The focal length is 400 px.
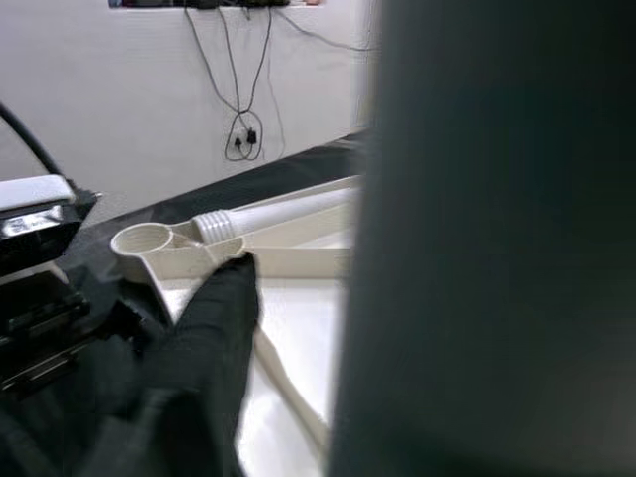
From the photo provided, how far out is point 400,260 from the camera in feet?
0.113

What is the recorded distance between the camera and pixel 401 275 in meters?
0.035

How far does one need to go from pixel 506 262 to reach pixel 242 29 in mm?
1096

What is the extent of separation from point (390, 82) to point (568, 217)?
17 millimetres

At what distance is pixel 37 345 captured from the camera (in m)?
0.199

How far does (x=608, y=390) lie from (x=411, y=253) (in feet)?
0.071

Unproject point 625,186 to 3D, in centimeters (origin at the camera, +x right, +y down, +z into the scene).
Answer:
(2.3, -0.4, 2.9)

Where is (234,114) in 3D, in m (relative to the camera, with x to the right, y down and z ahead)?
(-0.215, -0.310, 1.039)

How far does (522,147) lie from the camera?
0.029m

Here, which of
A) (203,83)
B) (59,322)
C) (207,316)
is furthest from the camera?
(203,83)

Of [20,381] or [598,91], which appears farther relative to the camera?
[20,381]

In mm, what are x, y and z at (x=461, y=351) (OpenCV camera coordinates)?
(13, 10, 36)

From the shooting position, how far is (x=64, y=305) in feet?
0.642

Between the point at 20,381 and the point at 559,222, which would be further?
the point at 20,381

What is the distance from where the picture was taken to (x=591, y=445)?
0.039 metres

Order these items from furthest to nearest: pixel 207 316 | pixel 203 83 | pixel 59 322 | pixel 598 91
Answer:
1. pixel 203 83
2. pixel 59 322
3. pixel 207 316
4. pixel 598 91

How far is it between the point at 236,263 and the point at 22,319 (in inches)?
5.95

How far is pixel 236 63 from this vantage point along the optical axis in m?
1.006

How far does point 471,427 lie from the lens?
40 mm

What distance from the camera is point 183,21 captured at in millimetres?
860

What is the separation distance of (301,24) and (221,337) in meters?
1.186
